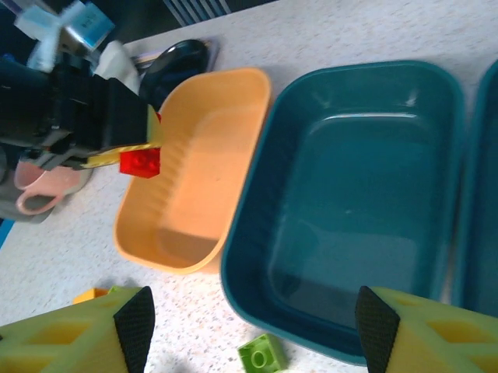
<question>Based on the wrist camera, what up or down move of the end effector aligns it with the green lego seen at (261, 357)? Reply in plain English.</question>
<answer>Just 175 mm down.</answer>
<question>The green lego seen at (261, 357) — depth? Reply in plain English.</question>
<answer>About 263 mm from the camera.</answer>
<question>The green lego seen at (261, 357) sideways from the fingers: how far? Reply in plain English.</question>
<answer>8 mm right, approximately.</answer>
